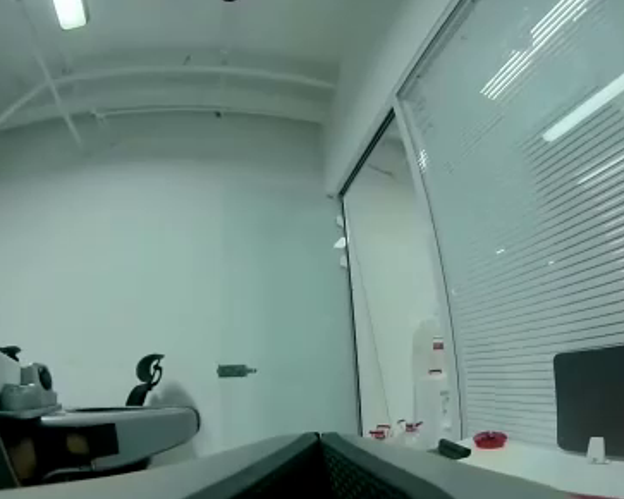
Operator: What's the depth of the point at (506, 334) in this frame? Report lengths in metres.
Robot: 0.63 metres
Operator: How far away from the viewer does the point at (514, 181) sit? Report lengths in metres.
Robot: 0.68 metres
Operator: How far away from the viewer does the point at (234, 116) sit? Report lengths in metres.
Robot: 2.53 metres
